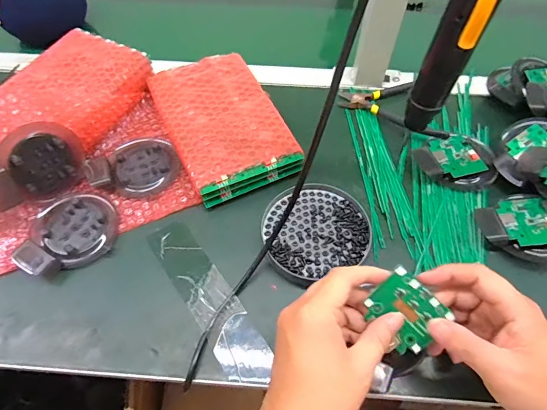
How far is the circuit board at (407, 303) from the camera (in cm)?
30.5
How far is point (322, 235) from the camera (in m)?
0.398
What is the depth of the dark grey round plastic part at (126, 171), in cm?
44.5
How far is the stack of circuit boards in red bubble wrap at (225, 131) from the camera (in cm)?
47.6
